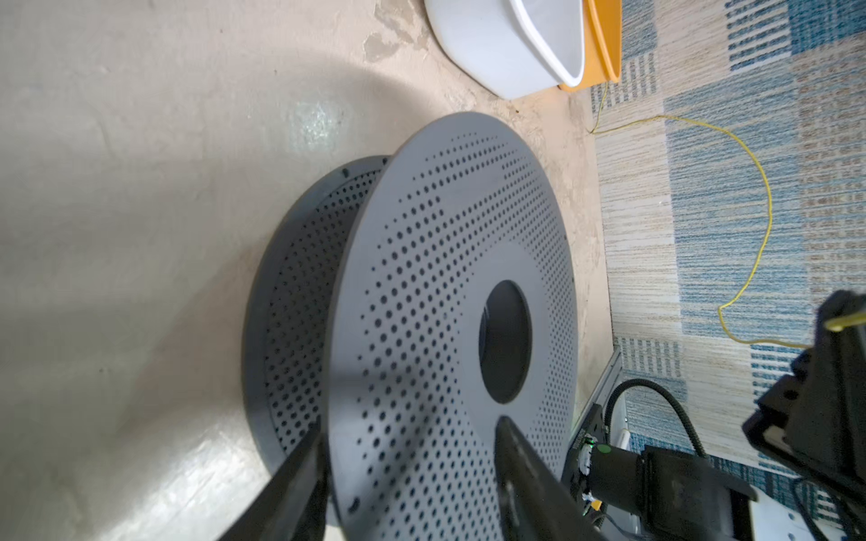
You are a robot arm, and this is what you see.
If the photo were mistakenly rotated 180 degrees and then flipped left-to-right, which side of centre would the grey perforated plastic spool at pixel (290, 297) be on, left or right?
left
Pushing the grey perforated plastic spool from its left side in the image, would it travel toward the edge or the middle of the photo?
the middle
